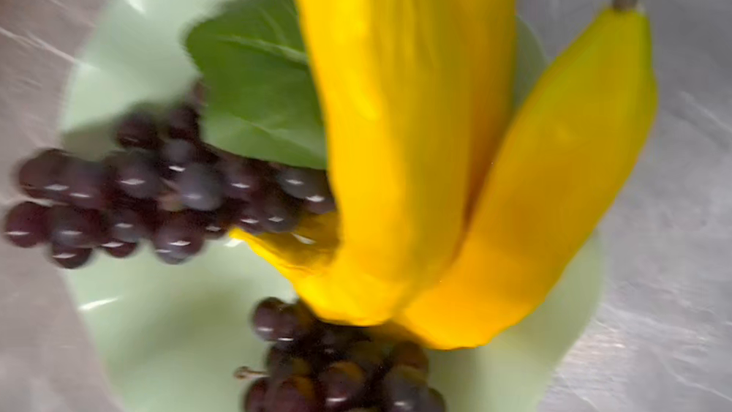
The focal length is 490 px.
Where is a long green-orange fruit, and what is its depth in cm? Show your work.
Location: (382, 37)
Edge pixels: (312, 68), (462, 60)
Size in pixels = sqrt((462 - 312)**2 + (68 - 60)**2) = 150 px
Real size ~ 3.1 cm
Distance from the camera = focal length * real size / size in pixels = 490 * 3.1 / 150 = 10.1 cm
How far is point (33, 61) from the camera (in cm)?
28.5
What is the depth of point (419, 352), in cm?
19.9
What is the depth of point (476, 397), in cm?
19.6
